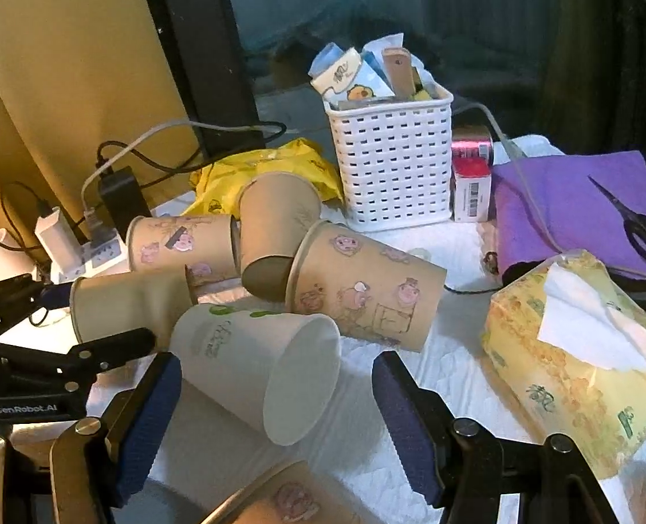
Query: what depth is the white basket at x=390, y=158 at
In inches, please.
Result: 10.3 inches
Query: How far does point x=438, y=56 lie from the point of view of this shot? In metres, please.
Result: 0.445 metres
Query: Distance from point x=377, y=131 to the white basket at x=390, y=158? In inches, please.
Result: 1.0 inches
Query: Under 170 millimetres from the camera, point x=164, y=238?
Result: nope
